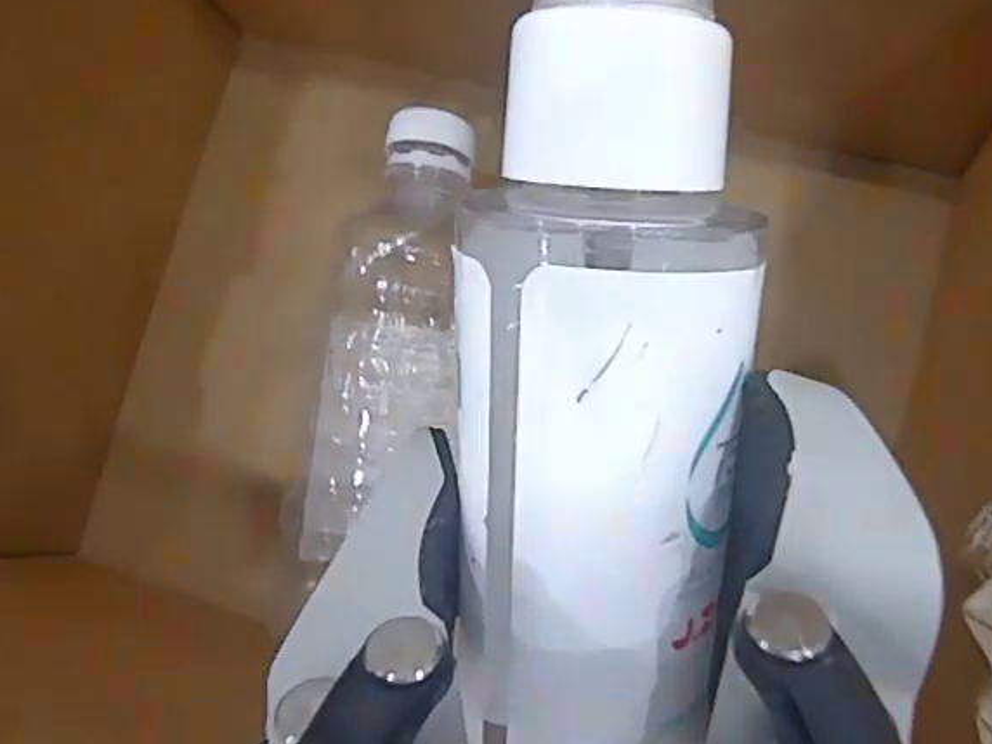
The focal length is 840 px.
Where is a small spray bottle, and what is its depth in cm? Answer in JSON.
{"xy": [607, 280], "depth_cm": 8.5}
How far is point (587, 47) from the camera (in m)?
0.08
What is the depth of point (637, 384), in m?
0.09
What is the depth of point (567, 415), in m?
0.09
